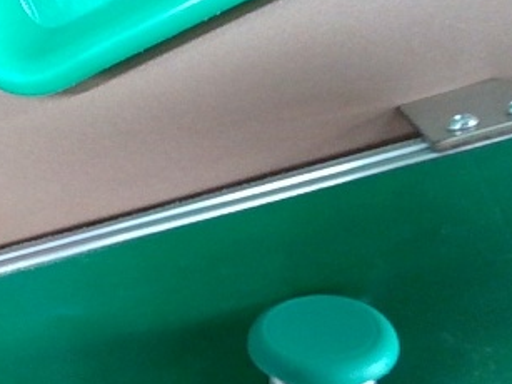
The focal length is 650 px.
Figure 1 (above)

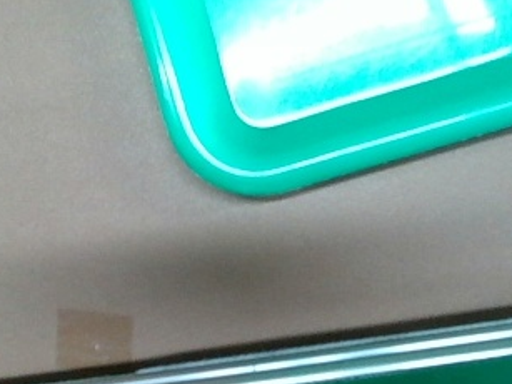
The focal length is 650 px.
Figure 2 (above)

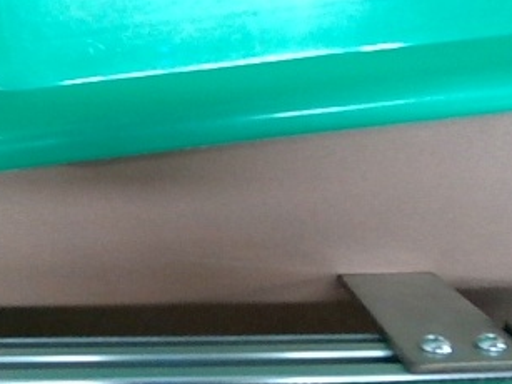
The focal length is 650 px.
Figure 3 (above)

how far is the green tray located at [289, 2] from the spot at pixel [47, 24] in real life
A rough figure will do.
76 mm
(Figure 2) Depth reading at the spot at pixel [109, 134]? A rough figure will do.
232 mm
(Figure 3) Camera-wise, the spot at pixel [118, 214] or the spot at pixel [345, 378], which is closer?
the spot at pixel [345, 378]
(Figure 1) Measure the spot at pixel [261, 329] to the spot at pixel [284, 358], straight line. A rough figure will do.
15 mm
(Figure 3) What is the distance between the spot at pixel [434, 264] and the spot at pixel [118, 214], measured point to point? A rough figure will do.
112 mm
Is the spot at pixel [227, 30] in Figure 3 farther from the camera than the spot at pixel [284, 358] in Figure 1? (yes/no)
yes
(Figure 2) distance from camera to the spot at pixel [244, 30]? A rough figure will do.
227 mm
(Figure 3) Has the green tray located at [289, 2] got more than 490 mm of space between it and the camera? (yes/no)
no
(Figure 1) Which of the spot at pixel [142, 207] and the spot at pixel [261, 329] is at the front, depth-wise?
the spot at pixel [261, 329]
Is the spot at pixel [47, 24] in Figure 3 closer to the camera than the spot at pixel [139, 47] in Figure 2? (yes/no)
yes
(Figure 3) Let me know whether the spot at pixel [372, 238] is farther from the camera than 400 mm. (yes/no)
no
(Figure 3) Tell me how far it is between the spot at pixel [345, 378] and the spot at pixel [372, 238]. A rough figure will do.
76 mm
